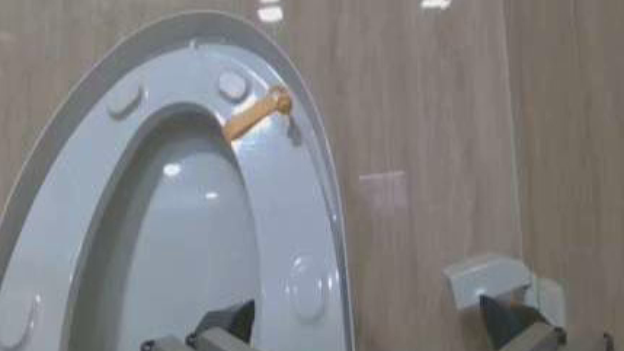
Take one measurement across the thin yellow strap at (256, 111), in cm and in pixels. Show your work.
Actual span ~ 8.0 cm
Edges: (222, 128), (289, 96)
Apparent span = sqrt((289 - 222)**2 + (128 - 96)**2) = 74 px
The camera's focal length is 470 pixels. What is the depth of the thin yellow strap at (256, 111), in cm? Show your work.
Depth = focal length * actual span / apparent span = 470 * 8.0 / 74 = 50.8 cm
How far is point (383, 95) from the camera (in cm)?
83.6
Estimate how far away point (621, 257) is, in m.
0.50
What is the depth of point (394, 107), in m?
0.83
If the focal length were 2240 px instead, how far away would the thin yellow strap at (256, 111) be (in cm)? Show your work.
Depth = focal length * actual span / apparent span = 2240 * 8.0 / 74 = 242.2 cm
